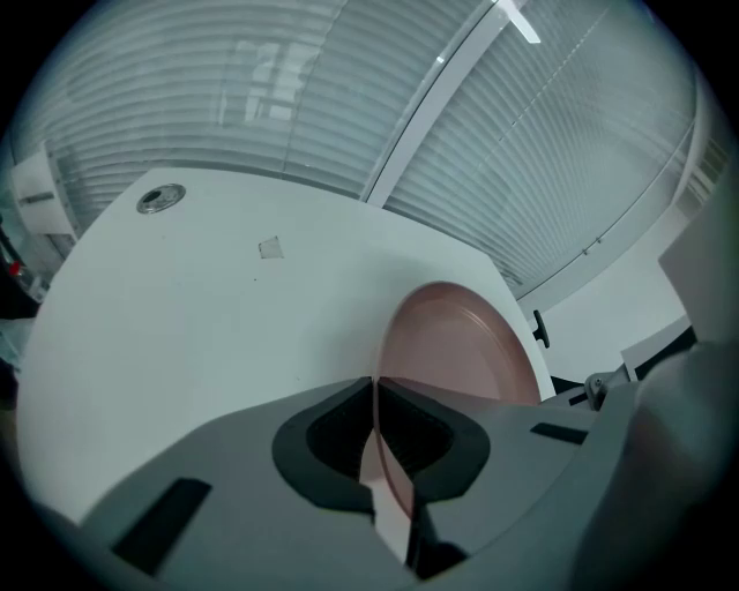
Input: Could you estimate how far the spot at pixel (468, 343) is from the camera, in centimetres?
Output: 18.8 cm
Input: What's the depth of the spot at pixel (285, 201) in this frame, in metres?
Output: 0.194 m
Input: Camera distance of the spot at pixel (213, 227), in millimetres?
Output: 129 mm
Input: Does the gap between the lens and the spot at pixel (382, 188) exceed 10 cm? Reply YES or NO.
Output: YES
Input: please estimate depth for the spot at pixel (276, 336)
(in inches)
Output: 4.5 in
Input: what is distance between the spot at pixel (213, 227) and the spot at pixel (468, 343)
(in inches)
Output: 11.9 in
